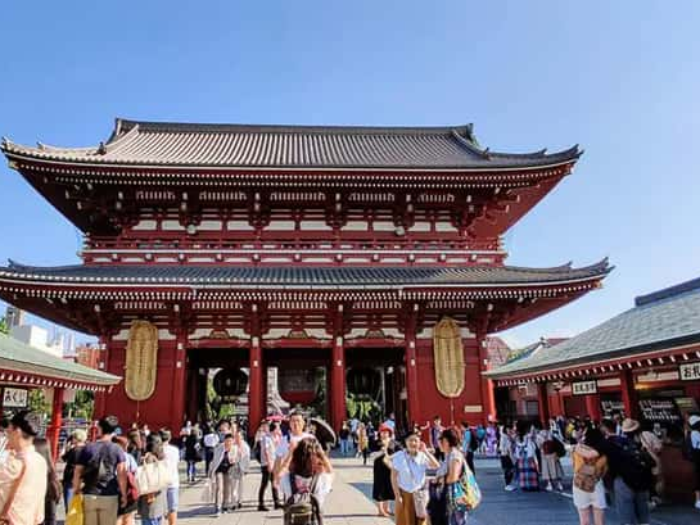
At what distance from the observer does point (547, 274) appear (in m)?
17.4

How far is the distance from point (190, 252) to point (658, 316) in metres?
14.2

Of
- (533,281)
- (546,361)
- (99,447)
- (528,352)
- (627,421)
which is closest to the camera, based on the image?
(99,447)

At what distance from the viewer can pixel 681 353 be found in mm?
8491

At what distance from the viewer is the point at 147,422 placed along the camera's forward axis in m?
16.1

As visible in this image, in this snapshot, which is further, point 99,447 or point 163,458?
point 163,458

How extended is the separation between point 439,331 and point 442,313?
0.65 m

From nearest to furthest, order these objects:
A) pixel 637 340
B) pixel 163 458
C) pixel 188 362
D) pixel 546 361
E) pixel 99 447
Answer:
pixel 99 447 < pixel 163 458 < pixel 637 340 < pixel 546 361 < pixel 188 362

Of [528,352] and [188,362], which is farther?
[528,352]

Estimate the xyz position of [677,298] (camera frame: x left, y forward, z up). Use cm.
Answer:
(-857, 1337, -94)

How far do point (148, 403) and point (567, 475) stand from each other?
1273 cm

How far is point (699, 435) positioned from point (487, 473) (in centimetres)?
647

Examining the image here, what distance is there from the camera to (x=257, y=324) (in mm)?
17192

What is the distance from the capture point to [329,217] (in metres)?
19.0

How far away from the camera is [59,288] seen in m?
14.8

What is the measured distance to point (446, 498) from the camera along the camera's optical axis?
19.1ft

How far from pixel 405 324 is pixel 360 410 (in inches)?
862

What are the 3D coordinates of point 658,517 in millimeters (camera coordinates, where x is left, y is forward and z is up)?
(-5213, 8633, -4325)

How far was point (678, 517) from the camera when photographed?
8.56 m

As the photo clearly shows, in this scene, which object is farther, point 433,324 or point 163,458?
point 433,324

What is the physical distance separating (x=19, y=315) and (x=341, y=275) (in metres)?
46.9

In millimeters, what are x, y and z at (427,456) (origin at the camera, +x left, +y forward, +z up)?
(-941, 6178, -2375)

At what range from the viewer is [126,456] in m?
6.11
